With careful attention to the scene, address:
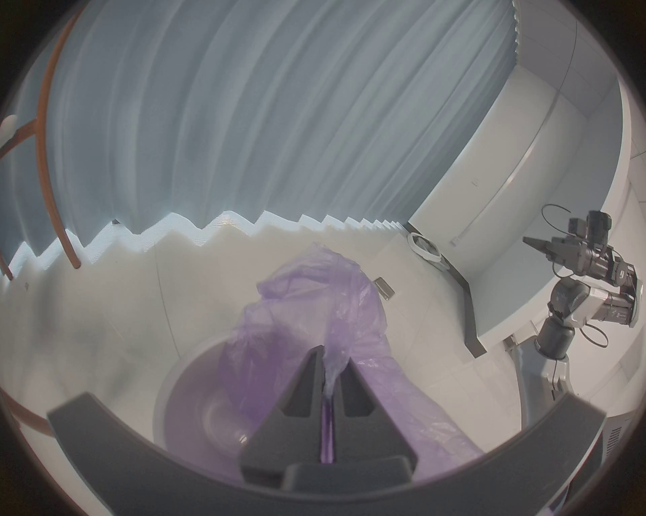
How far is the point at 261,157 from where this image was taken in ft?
1.70

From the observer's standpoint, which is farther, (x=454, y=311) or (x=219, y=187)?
(x=454, y=311)

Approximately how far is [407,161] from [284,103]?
0.94 metres

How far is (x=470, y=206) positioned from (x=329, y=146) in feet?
5.67

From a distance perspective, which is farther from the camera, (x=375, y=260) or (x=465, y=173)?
(x=465, y=173)

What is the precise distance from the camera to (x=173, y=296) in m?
0.36

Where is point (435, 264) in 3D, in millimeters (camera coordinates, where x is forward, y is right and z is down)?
(1545, 1114, 55)

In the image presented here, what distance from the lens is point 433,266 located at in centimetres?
154.2

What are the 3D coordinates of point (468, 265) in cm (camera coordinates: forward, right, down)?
(156.0, 158.1, 7.5)

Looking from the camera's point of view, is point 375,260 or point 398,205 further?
point 398,205

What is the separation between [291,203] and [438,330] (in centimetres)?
101.7

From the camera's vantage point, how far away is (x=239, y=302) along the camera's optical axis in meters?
0.46

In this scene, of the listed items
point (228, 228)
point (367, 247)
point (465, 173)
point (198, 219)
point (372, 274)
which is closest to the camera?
point (198, 219)

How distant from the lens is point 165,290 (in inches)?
14.21

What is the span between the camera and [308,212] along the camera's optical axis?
892 millimetres

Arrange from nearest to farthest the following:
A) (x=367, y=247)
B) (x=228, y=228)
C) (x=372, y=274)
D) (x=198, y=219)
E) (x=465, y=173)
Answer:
(x=198, y=219) < (x=228, y=228) < (x=372, y=274) < (x=367, y=247) < (x=465, y=173)

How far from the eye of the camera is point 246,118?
39.8cm

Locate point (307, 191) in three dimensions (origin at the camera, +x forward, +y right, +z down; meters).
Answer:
(0.726, -0.068, -0.292)

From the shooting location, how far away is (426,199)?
1.72 m

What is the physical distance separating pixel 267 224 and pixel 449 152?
1.69 metres

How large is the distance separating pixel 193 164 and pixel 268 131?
25.1cm

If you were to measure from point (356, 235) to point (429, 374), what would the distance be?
875 mm

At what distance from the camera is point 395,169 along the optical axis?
3.361 feet
